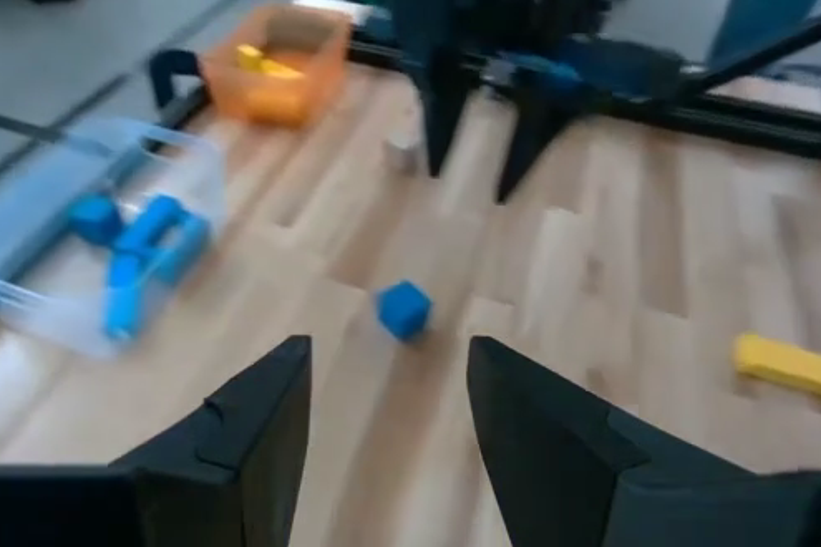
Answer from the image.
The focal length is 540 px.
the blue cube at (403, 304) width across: 4 cm
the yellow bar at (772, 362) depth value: 41 cm
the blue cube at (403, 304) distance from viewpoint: 42 cm
